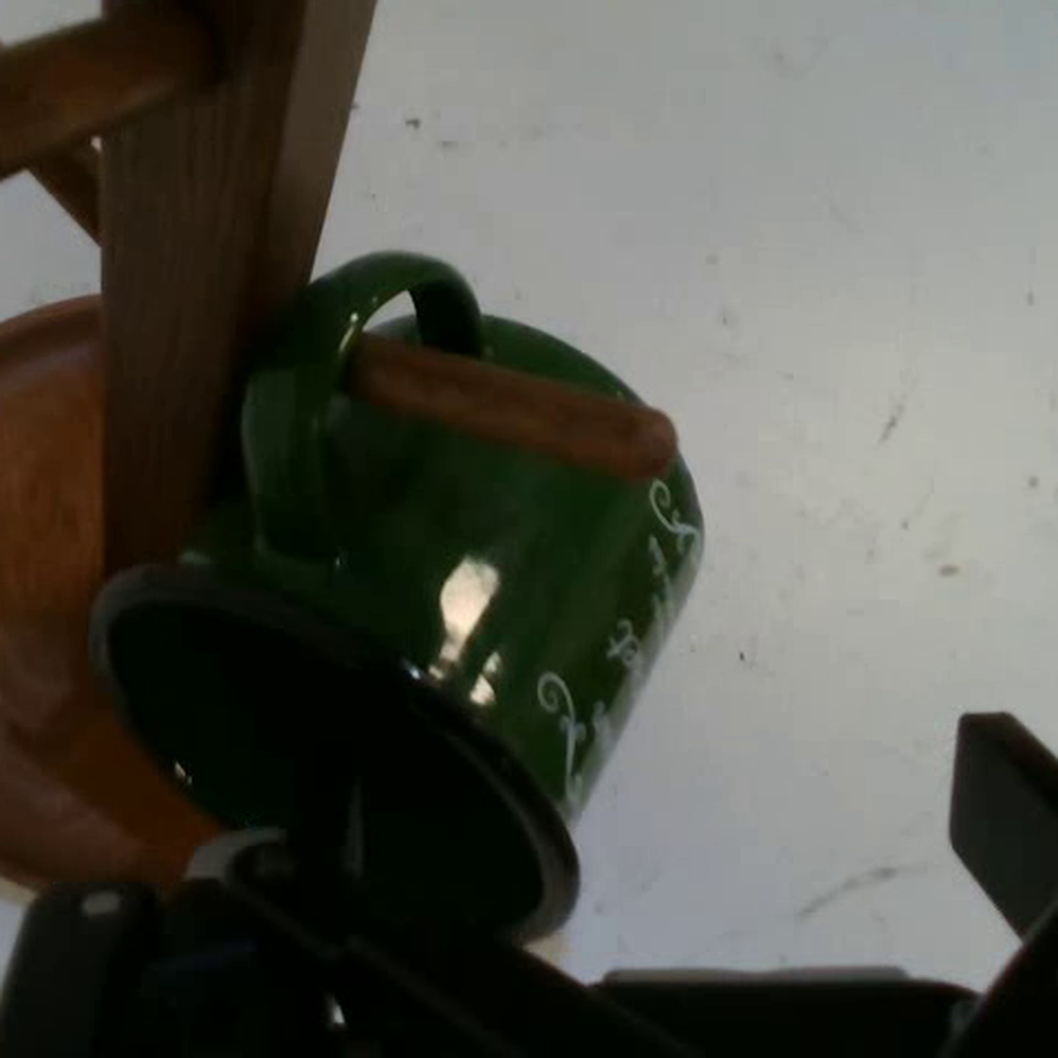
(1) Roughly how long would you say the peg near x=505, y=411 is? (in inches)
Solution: About 1.8 in
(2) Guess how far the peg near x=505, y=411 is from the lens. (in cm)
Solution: About 17.0 cm
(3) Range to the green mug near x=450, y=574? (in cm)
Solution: About 19.3 cm
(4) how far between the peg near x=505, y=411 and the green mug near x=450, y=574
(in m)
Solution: About 0.033 m
